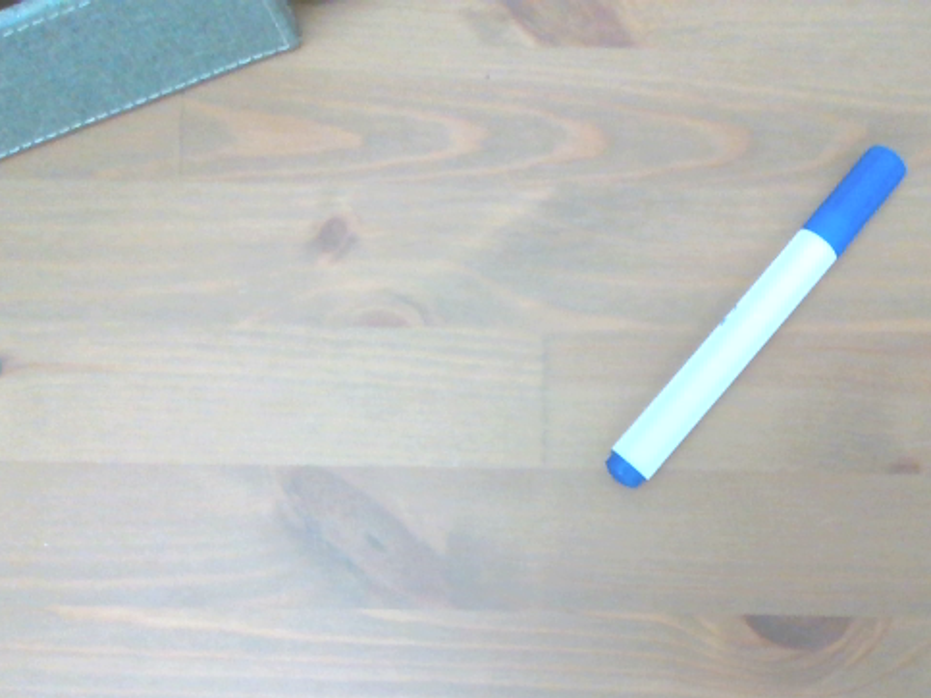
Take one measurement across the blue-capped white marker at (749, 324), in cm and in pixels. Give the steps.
True span ≈ 13.0 cm
Edge pixels: (618, 478), (895, 155)
Span in pixels = √((895 - 618)² + (478 - 155)²) = 426 px
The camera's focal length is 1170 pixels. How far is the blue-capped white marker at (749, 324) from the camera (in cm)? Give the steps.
Depth = focal length × true span / span in pixels = 1170 × 13.0 / 426 = 35.7 cm
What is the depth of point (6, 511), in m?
0.373
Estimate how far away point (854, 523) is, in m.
0.370
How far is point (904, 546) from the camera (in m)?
0.369
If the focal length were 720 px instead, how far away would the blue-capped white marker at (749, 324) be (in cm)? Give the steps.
Depth = focal length × true span / span in pixels = 720 × 13.0 / 426 = 22.0 cm
